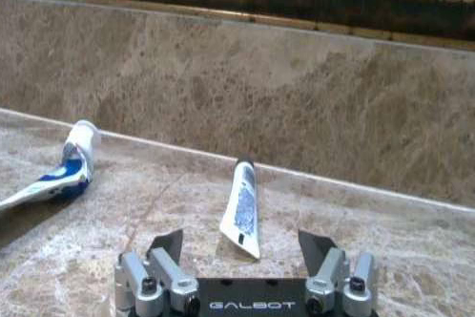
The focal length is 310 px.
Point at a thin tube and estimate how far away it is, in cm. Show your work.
Pixel: (239, 208)
Edges: (225, 211), (257, 209)
Span in the image = sqrt((257 - 225)**2 + (211 - 209)**2) = 32 px
Actual span ~ 2.8 cm
Distance = focal length * actual span / span in the image = 310 * 2.8 / 32 = 27.1 cm
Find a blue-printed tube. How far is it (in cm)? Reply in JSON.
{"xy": [43, 184], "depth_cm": 25.6}
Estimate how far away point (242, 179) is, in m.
0.295
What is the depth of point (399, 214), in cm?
30.8
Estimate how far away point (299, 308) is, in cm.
12.0
